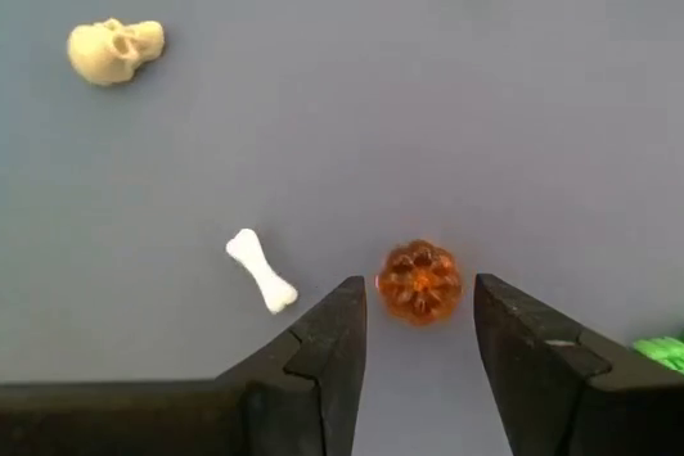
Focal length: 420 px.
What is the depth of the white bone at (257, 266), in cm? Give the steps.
True size ≈ 2.6 cm
Endpoints: (235, 235), (287, 306)
Size in pixels = √((287 − 235)² + (306 − 235)²) = 88 px
Distance from the camera = focal length × true size / size in pixels = 420 × 2.6 / 88 = 12.4 cm
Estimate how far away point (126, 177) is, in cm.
12.3
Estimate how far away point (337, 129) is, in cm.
12.2
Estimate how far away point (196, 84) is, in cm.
12.2
